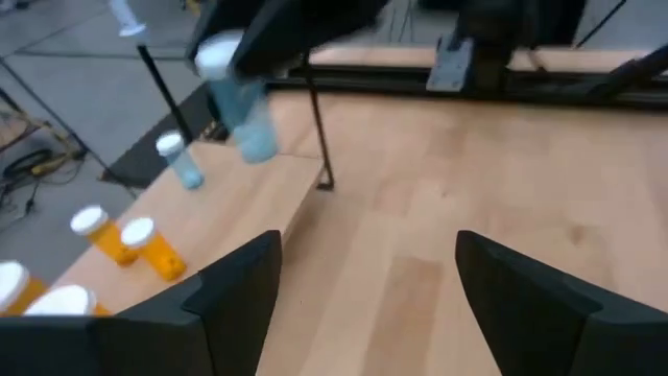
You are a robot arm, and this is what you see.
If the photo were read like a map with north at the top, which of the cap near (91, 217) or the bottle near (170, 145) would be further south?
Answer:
The cap.
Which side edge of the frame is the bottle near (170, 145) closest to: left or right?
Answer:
Left.
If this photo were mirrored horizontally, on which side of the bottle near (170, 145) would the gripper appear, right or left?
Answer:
Left.
